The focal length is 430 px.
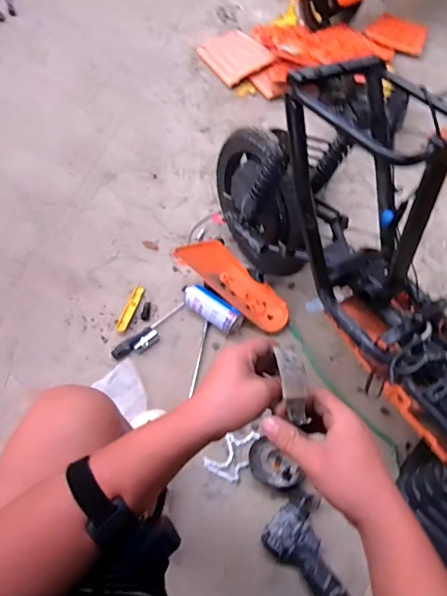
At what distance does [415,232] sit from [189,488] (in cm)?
71.4

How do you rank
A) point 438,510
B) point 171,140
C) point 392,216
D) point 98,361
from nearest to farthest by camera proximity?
point 438,510 < point 392,216 < point 98,361 < point 171,140

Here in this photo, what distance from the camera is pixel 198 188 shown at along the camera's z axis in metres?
1.513

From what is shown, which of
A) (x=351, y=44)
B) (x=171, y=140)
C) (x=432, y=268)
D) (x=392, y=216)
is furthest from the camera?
(x=351, y=44)

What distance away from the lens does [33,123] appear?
1827 millimetres

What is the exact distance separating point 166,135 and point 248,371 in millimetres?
1476

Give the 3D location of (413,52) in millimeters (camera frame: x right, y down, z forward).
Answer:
(942, -1215, 1992)

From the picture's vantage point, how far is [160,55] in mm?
2137

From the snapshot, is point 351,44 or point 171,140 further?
point 351,44

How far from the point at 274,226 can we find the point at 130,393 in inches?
21.57

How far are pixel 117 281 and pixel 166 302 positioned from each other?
0.165 meters

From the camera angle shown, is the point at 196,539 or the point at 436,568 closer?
the point at 436,568

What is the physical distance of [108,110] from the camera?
71.81 inches

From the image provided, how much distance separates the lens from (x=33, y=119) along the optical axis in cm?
184.1

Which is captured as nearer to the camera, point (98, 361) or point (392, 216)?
point (392, 216)

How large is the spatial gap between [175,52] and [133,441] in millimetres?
2249

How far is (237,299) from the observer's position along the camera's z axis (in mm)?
1215

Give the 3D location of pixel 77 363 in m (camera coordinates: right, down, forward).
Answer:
(-0.373, 0.168, 1.149)

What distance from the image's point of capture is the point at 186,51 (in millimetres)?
2186

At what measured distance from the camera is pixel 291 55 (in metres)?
1.919

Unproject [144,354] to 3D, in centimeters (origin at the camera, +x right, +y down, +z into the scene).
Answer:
(-20.3, 14.7, 115.1)

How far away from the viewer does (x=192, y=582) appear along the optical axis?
0.879 meters

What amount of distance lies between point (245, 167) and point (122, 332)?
1.821 ft
